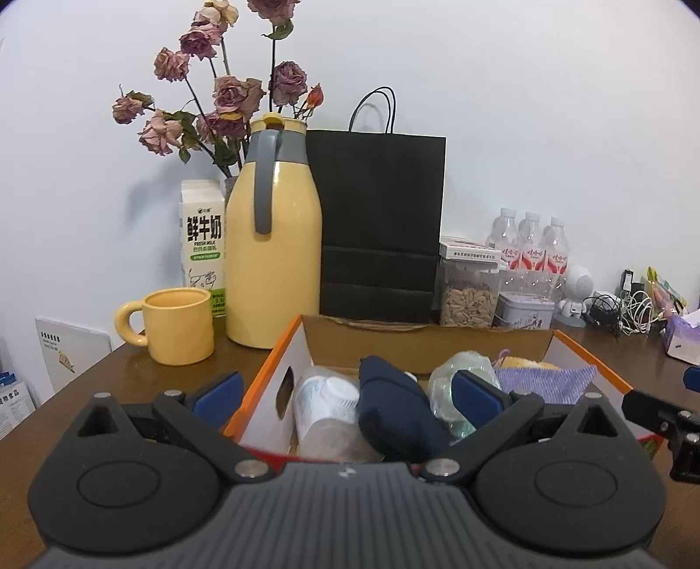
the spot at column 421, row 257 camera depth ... 0.534 metres
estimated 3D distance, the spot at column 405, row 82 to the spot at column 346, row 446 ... 0.657 metres
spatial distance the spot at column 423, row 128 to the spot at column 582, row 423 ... 0.642 metres
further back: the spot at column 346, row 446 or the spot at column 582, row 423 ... the spot at column 346, row 446
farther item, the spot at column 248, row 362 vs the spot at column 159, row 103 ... the spot at column 159, row 103
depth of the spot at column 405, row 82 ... 0.564 metres
